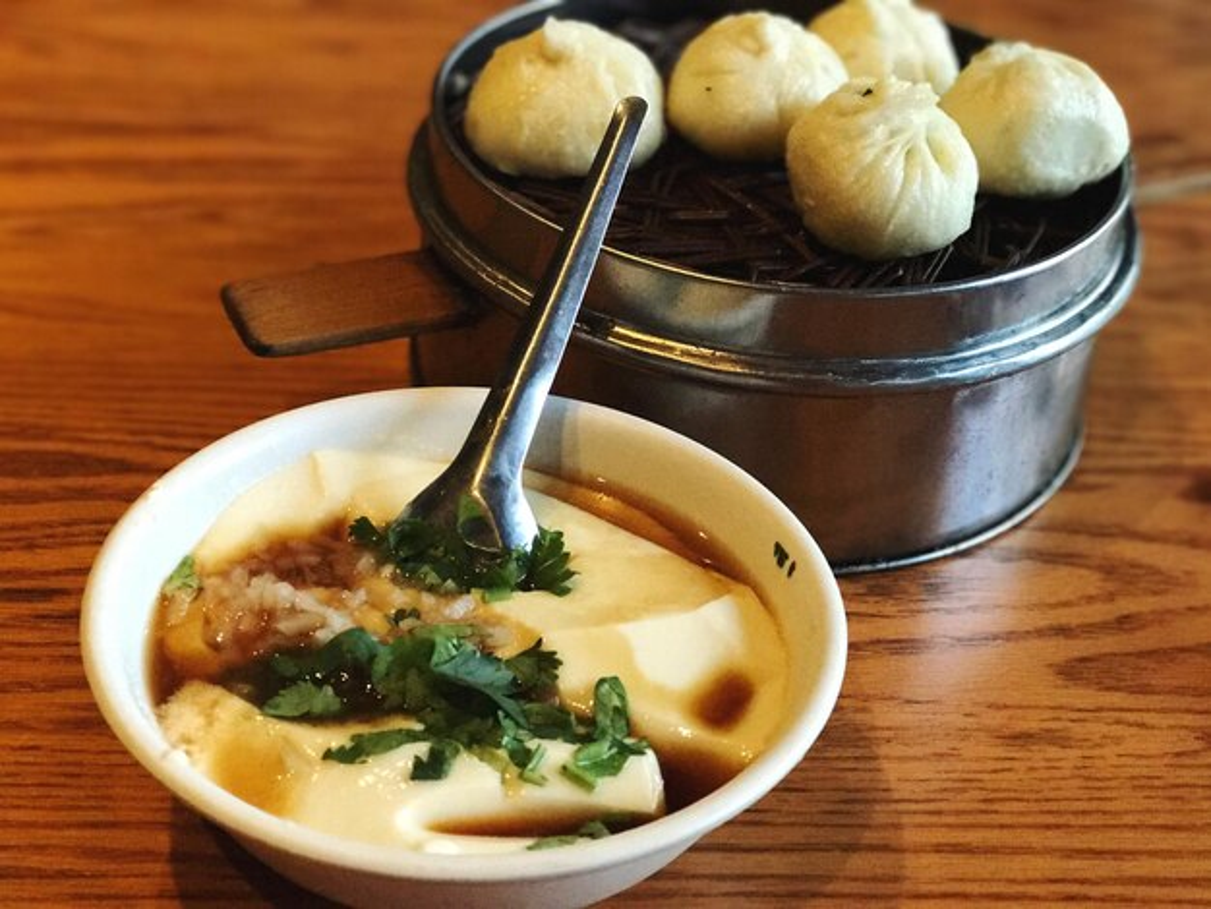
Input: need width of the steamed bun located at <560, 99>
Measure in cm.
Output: 4.3 cm.
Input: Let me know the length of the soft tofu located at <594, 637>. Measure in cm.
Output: 11.0 cm.
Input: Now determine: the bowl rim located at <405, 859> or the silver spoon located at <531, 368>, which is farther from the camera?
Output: The silver spoon.
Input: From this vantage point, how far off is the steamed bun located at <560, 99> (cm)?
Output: 44.8 cm.
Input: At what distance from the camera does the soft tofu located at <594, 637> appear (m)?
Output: 0.376 m.
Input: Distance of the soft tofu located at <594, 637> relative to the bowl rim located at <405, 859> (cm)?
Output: 6.6 cm.
